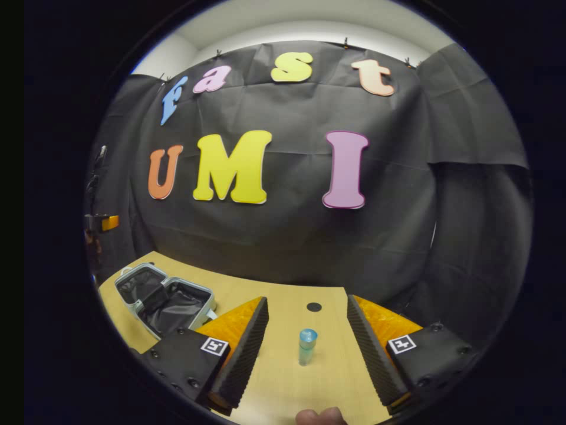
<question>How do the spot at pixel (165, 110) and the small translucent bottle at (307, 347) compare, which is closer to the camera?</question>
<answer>the small translucent bottle at (307, 347)</answer>
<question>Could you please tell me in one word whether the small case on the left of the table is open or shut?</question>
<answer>Open</answer>
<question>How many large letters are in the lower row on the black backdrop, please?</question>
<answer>Three letters</answer>
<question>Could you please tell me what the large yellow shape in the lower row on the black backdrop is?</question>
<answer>It is a cut-out of the letter M.</answer>
